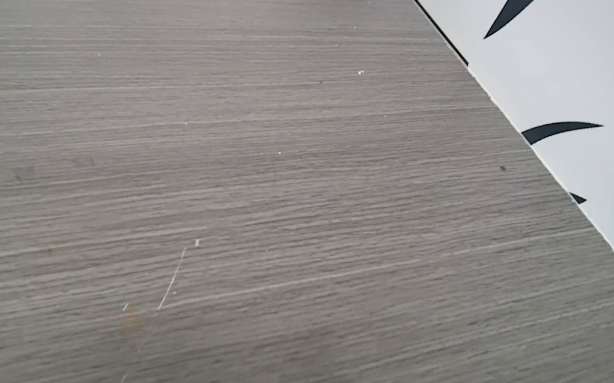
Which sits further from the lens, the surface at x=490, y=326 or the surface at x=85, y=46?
The surface at x=85, y=46.

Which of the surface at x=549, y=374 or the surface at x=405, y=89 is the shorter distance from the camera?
The surface at x=549, y=374.

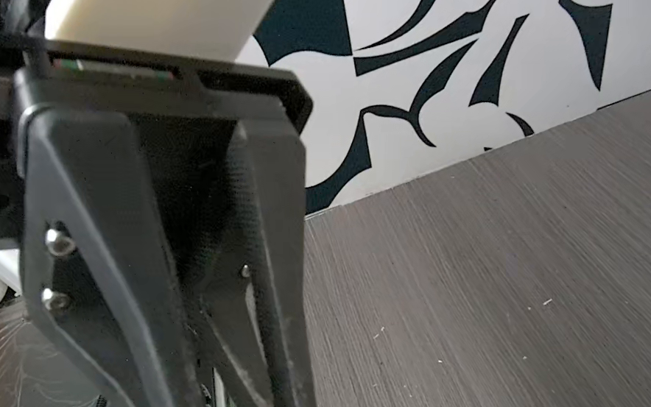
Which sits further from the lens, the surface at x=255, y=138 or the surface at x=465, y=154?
The surface at x=465, y=154.

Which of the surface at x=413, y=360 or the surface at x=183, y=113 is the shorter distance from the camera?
The surface at x=183, y=113.

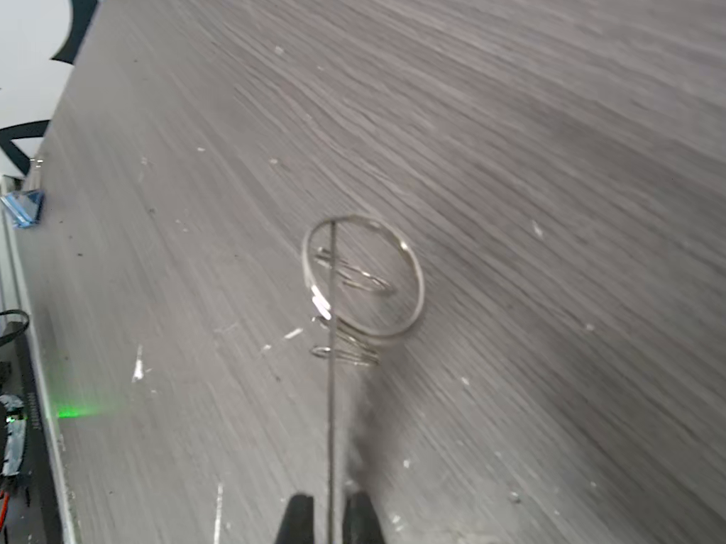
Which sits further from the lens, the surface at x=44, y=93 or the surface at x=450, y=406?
The surface at x=44, y=93.

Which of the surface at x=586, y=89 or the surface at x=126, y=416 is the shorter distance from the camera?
The surface at x=586, y=89.

